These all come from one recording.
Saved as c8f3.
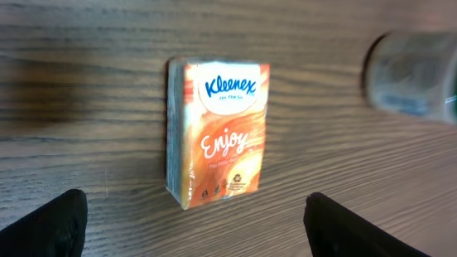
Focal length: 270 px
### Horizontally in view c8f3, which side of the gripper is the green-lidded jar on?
right

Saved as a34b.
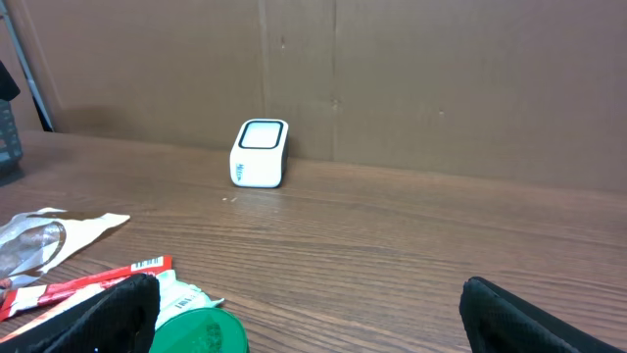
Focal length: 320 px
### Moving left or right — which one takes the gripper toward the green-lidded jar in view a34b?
left

